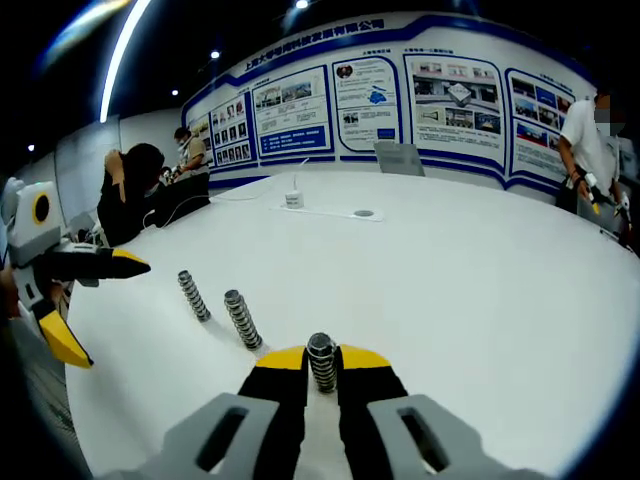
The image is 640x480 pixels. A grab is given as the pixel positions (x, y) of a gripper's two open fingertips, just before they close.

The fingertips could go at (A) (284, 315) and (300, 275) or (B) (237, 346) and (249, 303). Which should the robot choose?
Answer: B

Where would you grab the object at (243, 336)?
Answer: [[236, 338], [250, 309]]

